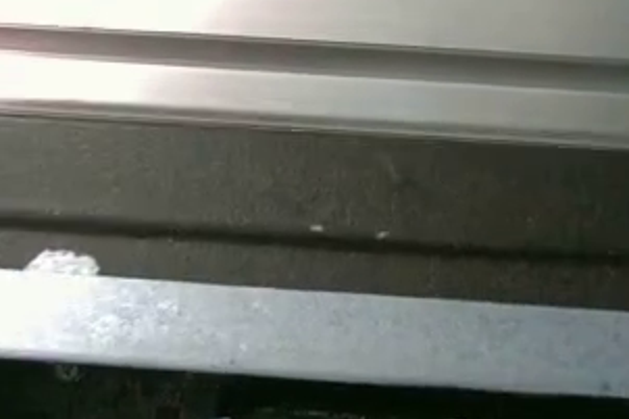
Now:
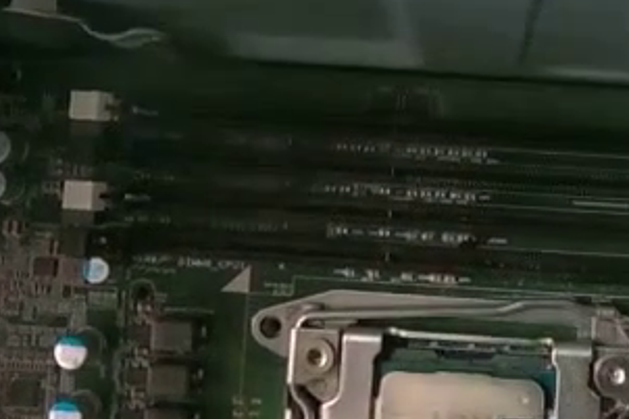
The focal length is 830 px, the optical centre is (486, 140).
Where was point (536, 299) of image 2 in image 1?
out of view
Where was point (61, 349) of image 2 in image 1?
out of view
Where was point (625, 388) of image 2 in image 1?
out of view
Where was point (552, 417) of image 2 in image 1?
out of view
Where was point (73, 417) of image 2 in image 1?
out of view
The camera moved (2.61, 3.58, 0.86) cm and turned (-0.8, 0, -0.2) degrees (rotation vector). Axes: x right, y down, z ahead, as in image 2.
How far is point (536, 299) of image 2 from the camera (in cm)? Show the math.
In image 1: out of view, so can't triangulate
Estimated depth ≈ 19.8 cm
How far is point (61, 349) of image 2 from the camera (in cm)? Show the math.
In image 1: out of view, so can't triangulate
Estimated depth ≈ 18.9 cm
